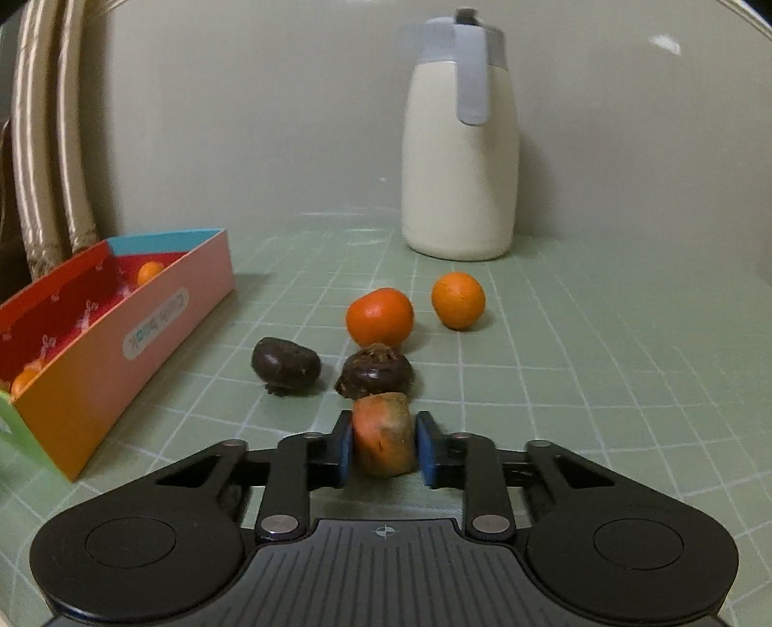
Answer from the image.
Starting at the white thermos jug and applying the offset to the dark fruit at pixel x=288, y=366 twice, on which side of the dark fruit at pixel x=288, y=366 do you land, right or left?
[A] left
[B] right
[A]
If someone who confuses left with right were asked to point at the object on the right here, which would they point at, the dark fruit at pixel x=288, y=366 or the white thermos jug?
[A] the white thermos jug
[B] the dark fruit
[B]
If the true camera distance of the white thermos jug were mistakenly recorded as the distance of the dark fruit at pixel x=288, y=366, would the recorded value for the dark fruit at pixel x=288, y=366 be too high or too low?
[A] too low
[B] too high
[B]
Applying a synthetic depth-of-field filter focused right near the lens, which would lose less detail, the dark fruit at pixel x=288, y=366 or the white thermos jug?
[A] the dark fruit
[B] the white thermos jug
[A]
